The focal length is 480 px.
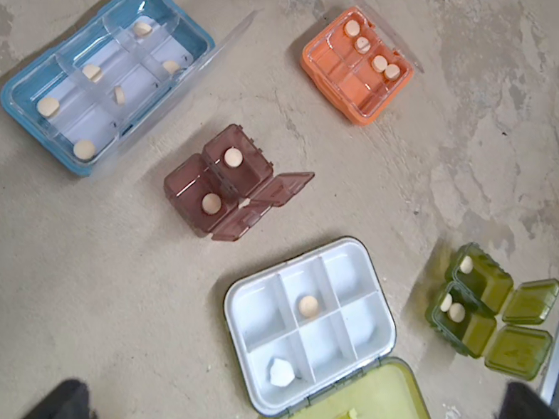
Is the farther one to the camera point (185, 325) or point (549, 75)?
point (549, 75)

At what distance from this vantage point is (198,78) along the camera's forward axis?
0.978 feet

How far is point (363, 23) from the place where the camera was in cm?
33.6

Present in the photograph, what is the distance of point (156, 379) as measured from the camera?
0.850 ft

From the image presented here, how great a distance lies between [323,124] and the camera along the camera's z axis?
0.33m

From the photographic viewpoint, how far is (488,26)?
15.65 inches

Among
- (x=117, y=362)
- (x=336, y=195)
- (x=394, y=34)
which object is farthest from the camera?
(x=394, y=34)

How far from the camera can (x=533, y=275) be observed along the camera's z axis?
1.162 feet

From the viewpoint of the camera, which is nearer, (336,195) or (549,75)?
(336,195)

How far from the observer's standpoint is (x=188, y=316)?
0.889 ft

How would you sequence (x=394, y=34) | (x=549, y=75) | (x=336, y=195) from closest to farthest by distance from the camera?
(x=336, y=195), (x=394, y=34), (x=549, y=75)

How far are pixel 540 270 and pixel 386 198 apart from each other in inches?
5.27

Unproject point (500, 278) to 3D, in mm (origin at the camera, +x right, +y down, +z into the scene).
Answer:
(145, 40, 316)

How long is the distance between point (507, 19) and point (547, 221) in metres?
0.17

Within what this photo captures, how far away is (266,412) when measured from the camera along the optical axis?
26.3 cm

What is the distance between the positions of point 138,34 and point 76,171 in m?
0.09

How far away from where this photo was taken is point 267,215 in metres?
0.30

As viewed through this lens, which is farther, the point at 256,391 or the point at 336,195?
the point at 336,195

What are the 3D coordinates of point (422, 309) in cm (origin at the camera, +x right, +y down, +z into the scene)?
(9.4, 5.9, 31.9)

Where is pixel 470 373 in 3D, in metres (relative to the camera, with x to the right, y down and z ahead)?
(0.124, 0.097, 0.320)

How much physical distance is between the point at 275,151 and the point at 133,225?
0.10 meters

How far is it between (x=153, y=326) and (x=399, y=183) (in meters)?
0.18

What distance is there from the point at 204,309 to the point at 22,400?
0.09 metres
